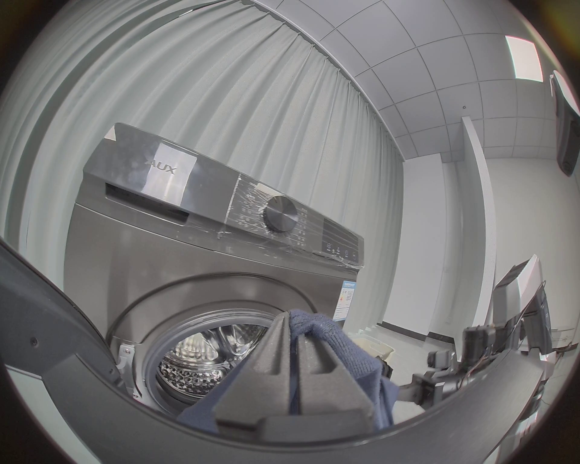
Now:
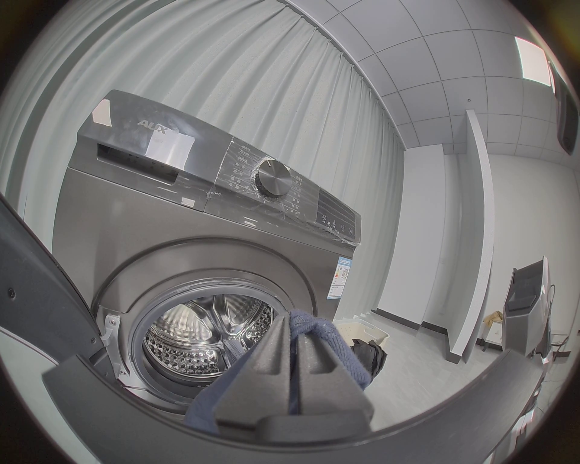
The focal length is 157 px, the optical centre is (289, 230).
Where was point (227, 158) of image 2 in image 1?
[236, 196]
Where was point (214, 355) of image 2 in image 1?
[220, 375]
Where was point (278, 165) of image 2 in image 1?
[286, 201]
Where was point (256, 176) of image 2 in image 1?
[264, 213]
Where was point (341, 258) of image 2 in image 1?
[345, 282]
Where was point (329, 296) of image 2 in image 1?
[334, 319]
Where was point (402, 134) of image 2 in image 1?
[400, 146]
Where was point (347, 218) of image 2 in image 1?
[351, 243]
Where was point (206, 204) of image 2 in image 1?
[217, 243]
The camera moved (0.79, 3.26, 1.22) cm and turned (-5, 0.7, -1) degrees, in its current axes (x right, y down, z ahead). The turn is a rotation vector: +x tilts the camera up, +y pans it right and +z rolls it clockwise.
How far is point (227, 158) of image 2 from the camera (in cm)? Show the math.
In image 1: (236, 196)
Lens distortion: too large to triangulate
Depth: about 20.0 cm
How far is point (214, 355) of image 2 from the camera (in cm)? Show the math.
In image 1: (220, 375)
Lens distortion: too large to triangulate
Depth: about 44.8 cm
